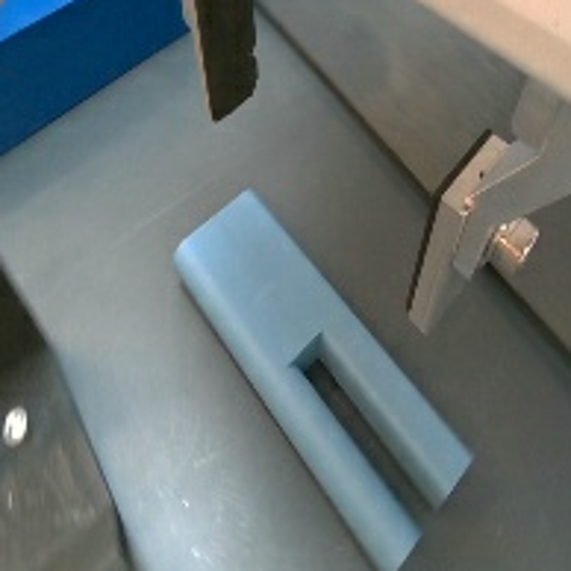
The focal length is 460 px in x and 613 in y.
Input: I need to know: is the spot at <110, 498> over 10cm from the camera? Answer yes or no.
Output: Yes
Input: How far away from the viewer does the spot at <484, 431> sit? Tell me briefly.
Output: Close to 21.7cm.
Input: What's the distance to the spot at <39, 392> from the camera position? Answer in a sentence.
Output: I'd estimate 21.4cm.
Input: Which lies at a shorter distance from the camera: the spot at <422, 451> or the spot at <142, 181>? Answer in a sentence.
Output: The spot at <422, 451> is closest.
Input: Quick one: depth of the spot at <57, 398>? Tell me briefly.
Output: Maybe 21.3cm.
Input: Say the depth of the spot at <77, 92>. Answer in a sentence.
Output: The camera is 30.4cm from the spot at <77, 92>.
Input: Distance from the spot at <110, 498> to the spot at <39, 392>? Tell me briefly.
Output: ~5.3cm
